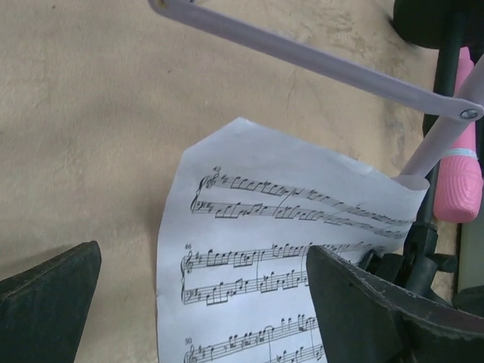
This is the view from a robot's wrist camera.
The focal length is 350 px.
> left/right distance from the fingertips to the microphone
right 24.1 cm
> How far ahead of your fingertips is the microphone, counting only the way the gripper faces?
about 15.5 cm
